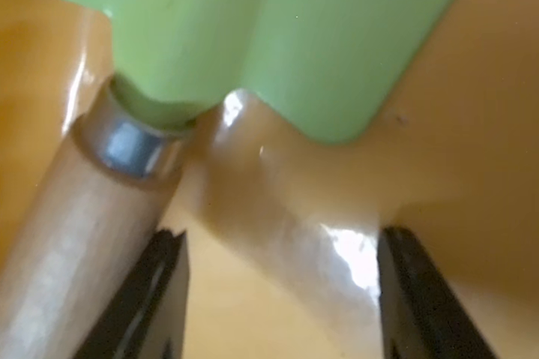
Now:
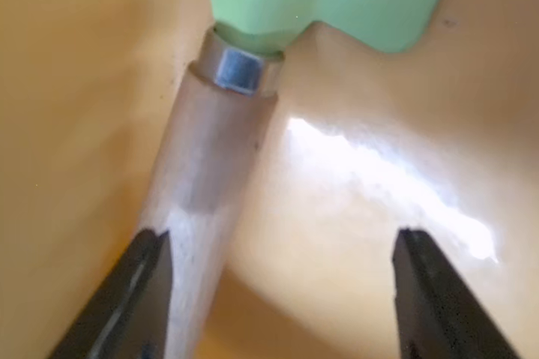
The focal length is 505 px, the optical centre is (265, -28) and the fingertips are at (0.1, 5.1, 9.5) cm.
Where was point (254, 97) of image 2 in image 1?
[148, 181]
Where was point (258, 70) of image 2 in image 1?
[157, 149]
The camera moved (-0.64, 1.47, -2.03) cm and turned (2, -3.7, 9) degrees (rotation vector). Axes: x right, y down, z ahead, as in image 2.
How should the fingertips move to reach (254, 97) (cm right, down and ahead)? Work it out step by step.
Match in image 1: (148, 181)
Lens distortion: small
Without the rotation = (148, 181) rotated by (-2, 3.7, -9) degrees = (216, 213)
Parallax in y = 213 - 97 = 116 px
Pixels from centre = 213 - (-28) = 241 px
Depth = (focal length × move down - pixels from centre × move ahead) / parallax = (505 × 1.47 - 241 × (-2.03)) / 116 = (742.35 - (-489.23)) / 116 = 1231.58 / 116 = 10.6 cm
Right of the camera = (x - centre x) × depth / focal length = (254 - 265) × 10.6 / 505 = -0.2 cm
Down from the camera = (y - centre y) × depth / focal length = (97 - (-28)) × 10.6 / 505 = 2.6 cm
Offset = (right, down, depth) - fingertips = (-0.2, 2.6, 10.6) - (0.1, 5.1, 9.5) = (-0.3, -2.5, 1.1) cm
If I closed now, would that point be between the fingertips? no
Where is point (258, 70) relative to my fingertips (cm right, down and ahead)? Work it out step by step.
Match in image 1: (157, 149)
Lens distortion: small
Without the rotation = (157, 149) rotated by (-2, 3.7, -9) degrees = (220, 179)
Parallax in y = 179 - 70 = 109 px
Pixels from centre = 179 - (-28) = 207 px
Depth = (focal length × move down - pixels from centre × move ahead) / parallax = (505 × 1.47 - 207 × (-2.03)) / 109 = (742.35 - (-420.21)) / 109 = 1162.56 / 109 = 10.7 cm
Right of the camera ≈ -0.1 cm
Down from the camera ≈ 1.9 cm
Offset = (right, down, depth) - fingertips = (-0.1, 1.9, 10.7) - (0.1, 5.1, 9.5) = (-0.2, -3.2, 1.2) cm
If I closed now, would that point be between the fingertips? no
